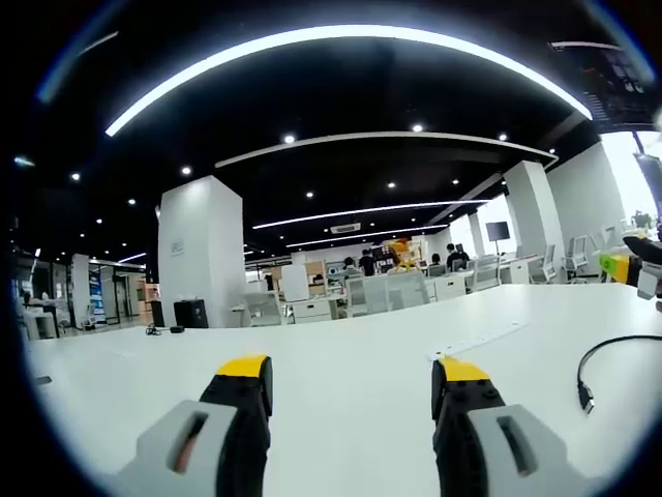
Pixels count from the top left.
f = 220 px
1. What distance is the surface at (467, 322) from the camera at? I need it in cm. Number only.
54.8
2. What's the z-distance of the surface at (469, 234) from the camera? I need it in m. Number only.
5.291
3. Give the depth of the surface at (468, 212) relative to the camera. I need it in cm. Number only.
528.4
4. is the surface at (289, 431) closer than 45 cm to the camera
yes
